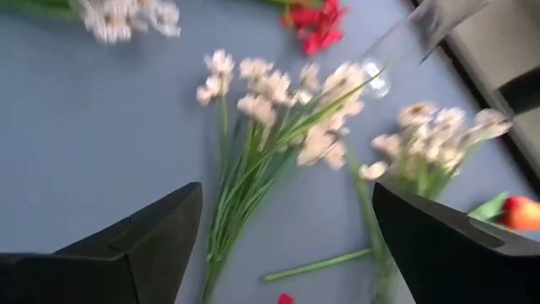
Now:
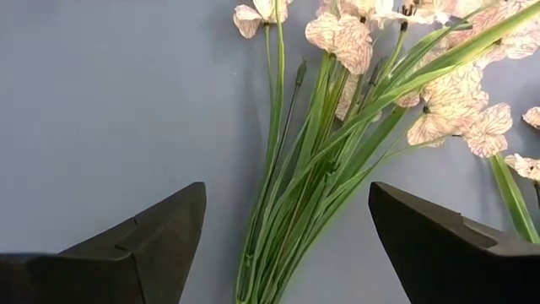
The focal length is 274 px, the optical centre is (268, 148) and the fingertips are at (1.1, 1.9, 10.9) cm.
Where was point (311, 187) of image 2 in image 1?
[244, 191]
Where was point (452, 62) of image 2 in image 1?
[316, 120]
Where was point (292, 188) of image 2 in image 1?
[234, 192]
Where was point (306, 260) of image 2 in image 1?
[245, 232]
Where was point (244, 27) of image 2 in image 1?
[201, 100]
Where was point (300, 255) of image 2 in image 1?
[238, 230]
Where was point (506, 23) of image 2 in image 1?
[345, 95]
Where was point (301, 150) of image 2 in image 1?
[239, 170]
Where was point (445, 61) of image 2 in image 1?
[312, 119]
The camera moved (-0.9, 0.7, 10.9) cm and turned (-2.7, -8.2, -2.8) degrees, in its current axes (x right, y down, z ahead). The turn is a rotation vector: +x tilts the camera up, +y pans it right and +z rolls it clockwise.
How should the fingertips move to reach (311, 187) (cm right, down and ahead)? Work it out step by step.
Same point in image 1: (244, 191)
Lens distortion: small, but the point shifts too little to triangulate reliably
Depth by eye ≈ 12.8 cm
Right of the camera = (x - centre x) * depth / focal length = (311 - 268) * 12.8 / 274 = 2.0 cm
Down from the camera = (y - centre y) * depth / focal length = (187 - 148) * 12.8 / 274 = 1.8 cm
Offset = (right, down, depth) - fingertips = (2.0, 1.8, 12.8) - (1.1, 1.9, 10.9) = (0.9, -0.1, 1.9) cm
Is that point where the fingertips would close? no
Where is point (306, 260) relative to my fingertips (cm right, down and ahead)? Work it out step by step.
Same point in image 1: (245, 232)
Lens distortion: small
Corrected for the turn = (245, 232) rotated by (2.7, 8.2, 2.8) degrees = (281, 218)
Parallax in y = 218 - 260 = -42 px
Pixels from centre = 218 - 148 = 70 px
Depth = (focal length * move down - pixels from centre * move ahead) / parallax = (274 * 0.7 - 70 * 10.9) / (-42) = (191.8 - 763) / (-42) = -571.2 / (-42) = 13.6 cm
Right of the camera = (x - centre x) * depth / focal length = (306 - 268) * 13.6 / 274 = 1.9 cm
Down from the camera = (y - centre y) * depth / focal length = (260 - 148) * 13.6 / 274 = 5.6 cm
Offset = (right, down, depth) - fingertips = (1.9, 5.6, 13.6) - (1.1, 1.9, 10.9) = (0.8, 3.7, 2.7) cm
Is that point where the fingertips would close? no
